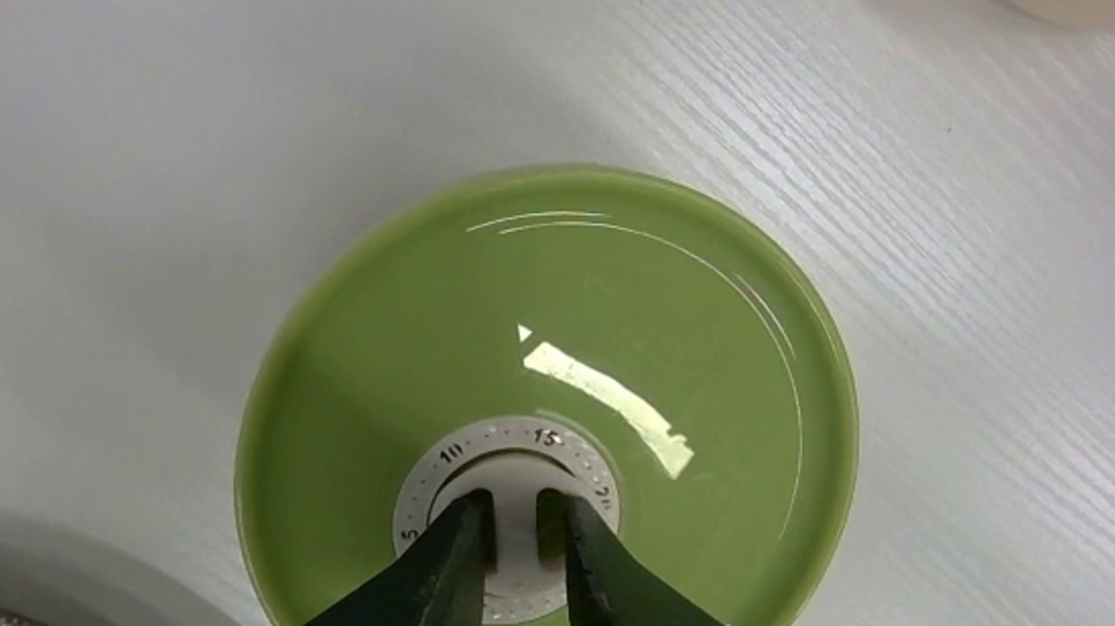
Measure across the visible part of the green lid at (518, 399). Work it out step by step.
Actual size ≈ 11.2 cm
Opposite edges: (253, 392), (856, 410)
Apparent size = √((856 − 253)² + (410 − 392)²) = 603 px
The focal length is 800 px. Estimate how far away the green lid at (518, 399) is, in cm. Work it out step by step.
Depth = focal length × actual size ÷ apparent size = 800 × 11.2 ÷ 603 = 14.9 cm
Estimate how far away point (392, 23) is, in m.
0.186
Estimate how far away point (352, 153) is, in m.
0.194
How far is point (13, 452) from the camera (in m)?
0.207
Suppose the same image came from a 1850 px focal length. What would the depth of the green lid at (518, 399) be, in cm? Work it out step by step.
Depth = focal length × actual size ÷ apparent size = 1850 × 11.2 ÷ 603 = 34.4 cm
